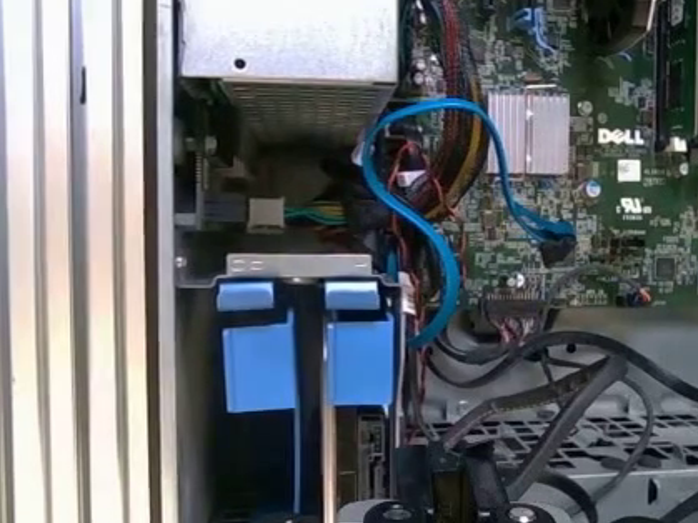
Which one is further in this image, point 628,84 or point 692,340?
point 692,340

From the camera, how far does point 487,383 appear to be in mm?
351

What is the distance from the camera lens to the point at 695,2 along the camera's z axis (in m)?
0.326

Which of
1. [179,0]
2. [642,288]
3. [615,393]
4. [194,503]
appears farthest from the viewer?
[615,393]

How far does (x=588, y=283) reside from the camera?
349 mm

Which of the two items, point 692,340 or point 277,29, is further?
point 692,340

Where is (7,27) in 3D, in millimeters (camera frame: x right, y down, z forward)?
(-172, -118, 343)

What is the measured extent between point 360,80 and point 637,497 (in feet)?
0.690

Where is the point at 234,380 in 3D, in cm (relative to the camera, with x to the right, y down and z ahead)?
(-3.5, 3.6, 20.2)

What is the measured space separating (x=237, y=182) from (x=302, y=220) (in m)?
0.034

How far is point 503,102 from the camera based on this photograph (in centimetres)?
33.2

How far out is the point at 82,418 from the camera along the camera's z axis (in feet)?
1.152

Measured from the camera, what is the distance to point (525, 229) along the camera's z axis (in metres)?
0.340

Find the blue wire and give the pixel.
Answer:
(432,237)

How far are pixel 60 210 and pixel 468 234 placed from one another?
0.693ft

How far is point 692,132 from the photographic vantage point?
1.048 ft

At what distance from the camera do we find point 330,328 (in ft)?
0.664

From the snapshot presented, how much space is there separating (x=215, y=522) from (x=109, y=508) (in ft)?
0.337
